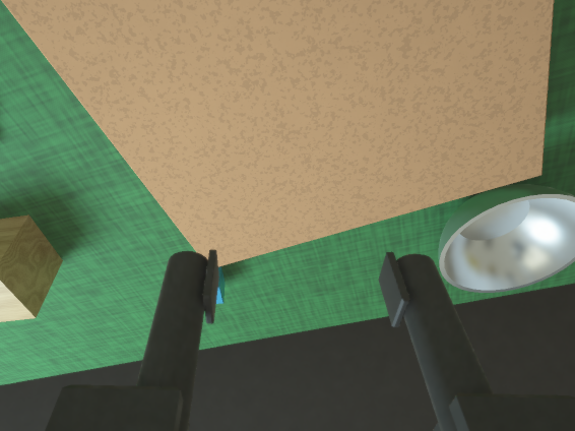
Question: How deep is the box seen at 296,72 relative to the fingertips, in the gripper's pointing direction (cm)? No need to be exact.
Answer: Something like 9 cm.

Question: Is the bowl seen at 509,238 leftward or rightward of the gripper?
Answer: The answer is right.

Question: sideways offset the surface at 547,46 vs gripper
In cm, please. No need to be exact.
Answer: 11 cm to the right, more or less.

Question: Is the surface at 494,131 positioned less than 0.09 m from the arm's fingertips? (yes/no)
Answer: No

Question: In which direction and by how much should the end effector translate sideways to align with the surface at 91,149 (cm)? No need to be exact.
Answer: Just about 11 cm to the left.

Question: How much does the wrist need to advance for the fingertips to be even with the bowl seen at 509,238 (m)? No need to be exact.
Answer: Looks like 0.13 m.

